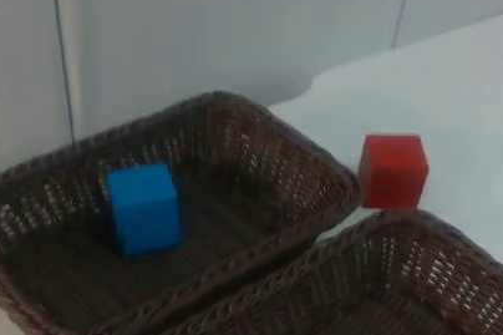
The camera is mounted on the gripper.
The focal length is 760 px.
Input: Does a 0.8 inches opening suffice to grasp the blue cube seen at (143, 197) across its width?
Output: No.
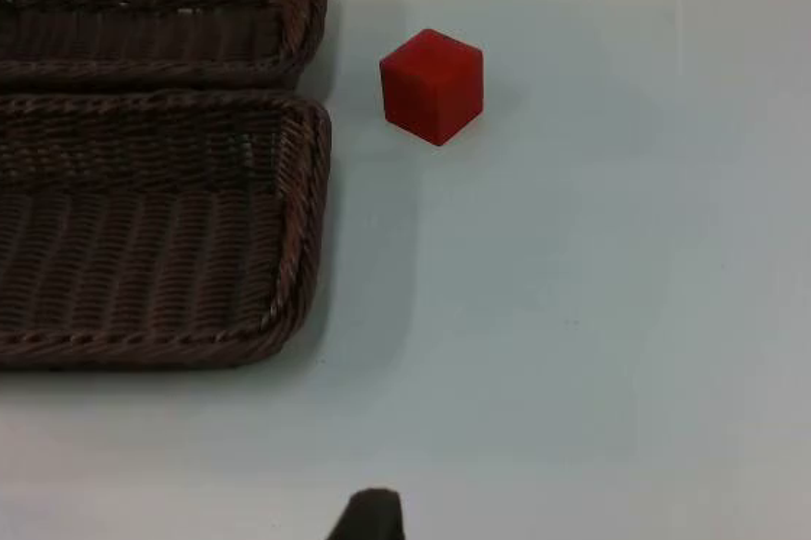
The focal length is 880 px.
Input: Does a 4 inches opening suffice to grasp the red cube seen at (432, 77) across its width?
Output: Yes.
